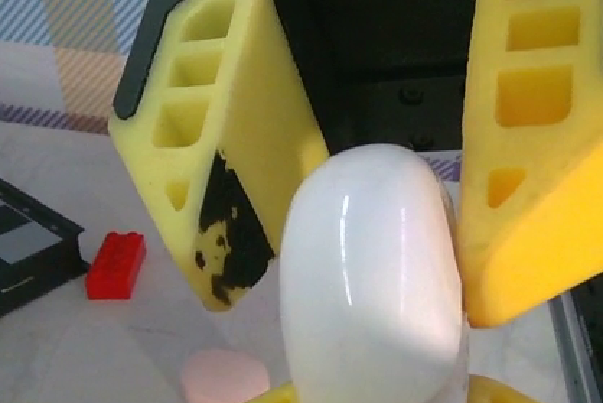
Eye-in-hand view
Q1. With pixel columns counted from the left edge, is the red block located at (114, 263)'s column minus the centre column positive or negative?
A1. Negative.

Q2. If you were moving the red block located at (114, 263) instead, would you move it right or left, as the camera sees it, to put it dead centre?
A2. Right.

